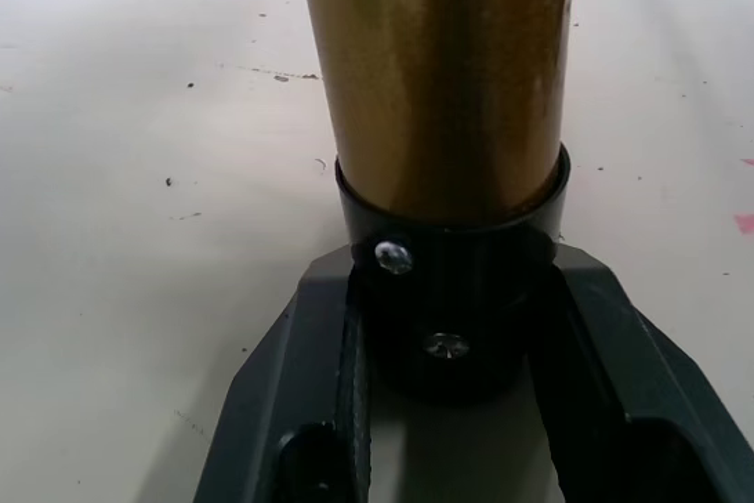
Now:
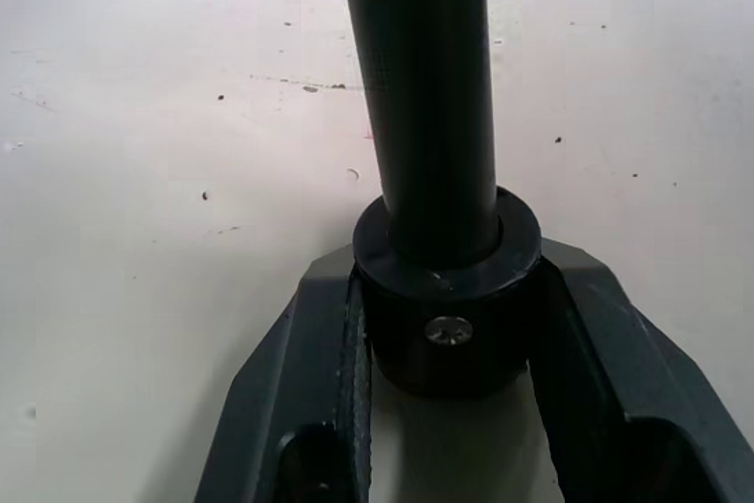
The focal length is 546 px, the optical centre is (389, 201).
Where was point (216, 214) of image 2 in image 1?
[180, 201]
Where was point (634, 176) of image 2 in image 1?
[600, 169]
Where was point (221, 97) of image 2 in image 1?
[191, 85]
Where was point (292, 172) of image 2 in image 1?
[259, 160]
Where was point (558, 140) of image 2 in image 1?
hidden
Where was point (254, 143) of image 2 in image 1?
[223, 131]
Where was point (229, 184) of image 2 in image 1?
[195, 172]
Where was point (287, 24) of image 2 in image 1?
[262, 15]
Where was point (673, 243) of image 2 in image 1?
[635, 236]
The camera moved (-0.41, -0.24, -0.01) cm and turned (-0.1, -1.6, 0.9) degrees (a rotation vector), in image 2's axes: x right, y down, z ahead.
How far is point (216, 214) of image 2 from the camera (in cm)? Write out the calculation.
Same point in image 1: (180, 201)
Lens distortion: small
Without the rotation = (180, 201) rotated by (0.1, 1.6, -0.9) degrees = (197, 203)
Disparity in x = 197 - 216 = -19 px
Pixels from centre = 197 - 389 = -192 px
Depth = (focal length × move right - pixels from centre × move ahead) / disparity = (546 × (-0.41) - (-192) × (-0.01)) / (-19) = (-223.86 - 1.92) / (-19) = -225.78 / (-19) = 11.9 cm
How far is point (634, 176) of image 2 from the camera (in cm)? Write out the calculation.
Same point in image 1: (600, 169)
Lens distortion: small
Without the rotation = (600, 169) rotated by (0.1, 1.6, -0.9) degrees = (617, 164)
Disparity in x = 617 - 634 = -17 px
Pixels from centre = 617 - 389 = 228 px
Depth = (focal length × move right - pixels from centre × move ahead) / disparity = (546 × (-0.41) - 228 × (-0.01)) / (-17) = (-223.86 - (-2.28)) / (-17) = -221.58 / (-17) = 13.0 cm
